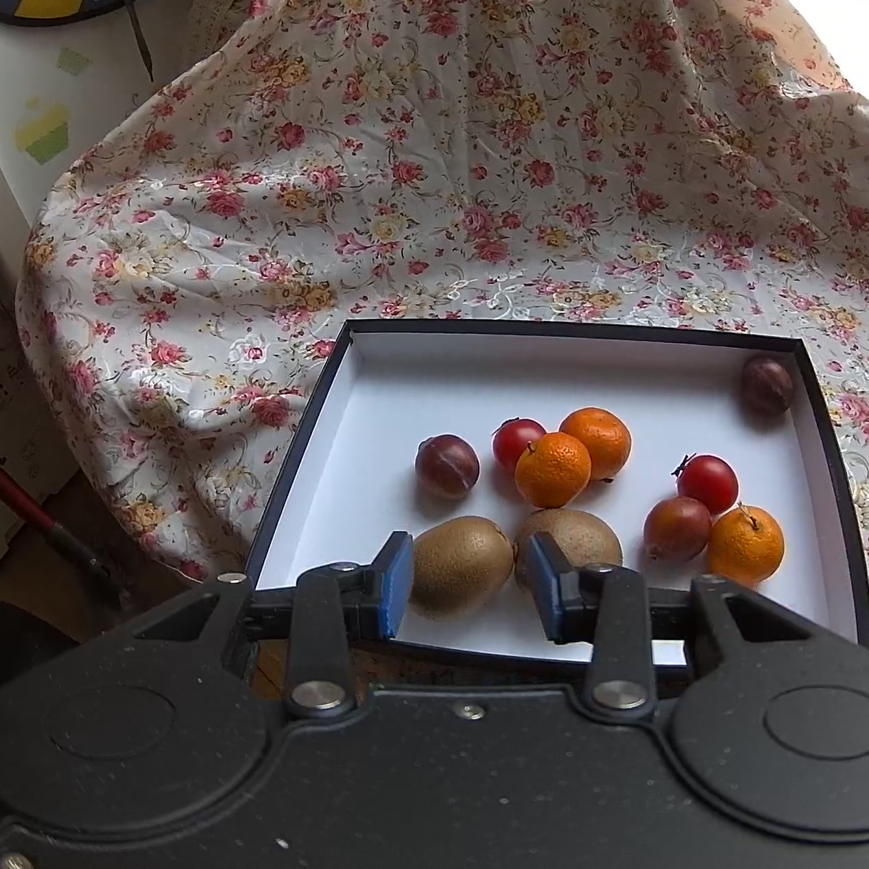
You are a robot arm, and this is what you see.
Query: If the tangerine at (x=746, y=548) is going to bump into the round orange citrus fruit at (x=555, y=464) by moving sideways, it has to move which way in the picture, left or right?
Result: left
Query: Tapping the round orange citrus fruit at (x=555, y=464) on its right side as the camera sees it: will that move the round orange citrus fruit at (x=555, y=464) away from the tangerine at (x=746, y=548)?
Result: yes
